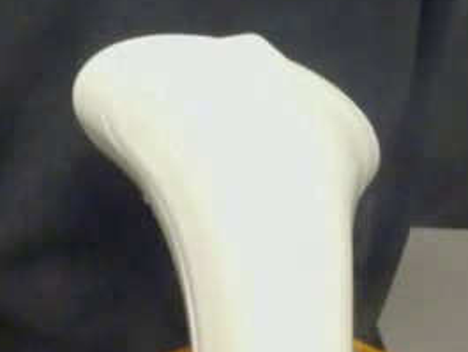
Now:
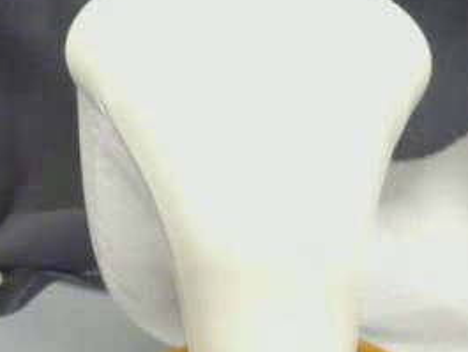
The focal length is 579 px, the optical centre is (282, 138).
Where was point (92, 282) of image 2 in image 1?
out of view
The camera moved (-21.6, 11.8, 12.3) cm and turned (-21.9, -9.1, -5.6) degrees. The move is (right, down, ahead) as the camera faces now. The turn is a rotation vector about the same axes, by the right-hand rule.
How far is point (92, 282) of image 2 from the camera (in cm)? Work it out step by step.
Match in image 1: out of view, so can't triangulate
Depth by eye ≈ 108.1 cm
